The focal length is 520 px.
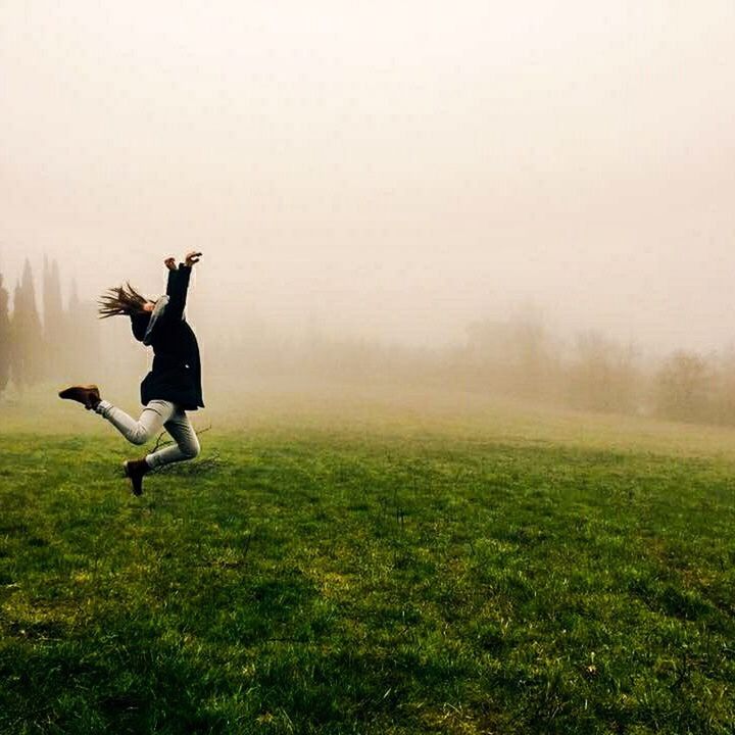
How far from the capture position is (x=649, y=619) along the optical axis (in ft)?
23.4

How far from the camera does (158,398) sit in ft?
30.1

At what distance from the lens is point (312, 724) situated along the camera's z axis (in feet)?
14.9

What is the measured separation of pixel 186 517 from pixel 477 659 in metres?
7.70

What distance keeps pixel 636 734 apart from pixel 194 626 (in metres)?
4.77

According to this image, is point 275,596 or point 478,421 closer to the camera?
point 275,596

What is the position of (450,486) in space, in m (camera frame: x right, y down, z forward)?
(2.70, 3.85, 16.83)

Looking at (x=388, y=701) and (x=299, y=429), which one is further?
(x=299, y=429)

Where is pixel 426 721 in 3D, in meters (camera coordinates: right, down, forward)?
(0.53, 3.19, 4.68)

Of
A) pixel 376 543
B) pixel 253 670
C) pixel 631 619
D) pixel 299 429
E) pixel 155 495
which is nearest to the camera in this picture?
pixel 253 670

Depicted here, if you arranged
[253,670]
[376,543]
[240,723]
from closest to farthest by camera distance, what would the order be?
[240,723] → [253,670] → [376,543]

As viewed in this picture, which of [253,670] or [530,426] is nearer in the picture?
[253,670]

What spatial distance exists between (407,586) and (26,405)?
71980mm

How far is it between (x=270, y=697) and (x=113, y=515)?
7.79 meters

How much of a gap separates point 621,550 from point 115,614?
9020mm

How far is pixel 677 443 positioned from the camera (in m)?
48.5

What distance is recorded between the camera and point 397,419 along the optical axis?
2504 inches

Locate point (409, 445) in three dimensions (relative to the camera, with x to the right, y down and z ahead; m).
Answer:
(2.65, 4.89, 32.50)

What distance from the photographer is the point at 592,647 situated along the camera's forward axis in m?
6.24

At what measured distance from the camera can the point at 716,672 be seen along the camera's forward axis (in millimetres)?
5820

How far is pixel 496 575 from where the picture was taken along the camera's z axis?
27.8 ft

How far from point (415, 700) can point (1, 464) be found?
18487 millimetres

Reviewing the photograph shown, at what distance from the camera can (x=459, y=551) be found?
9688 mm
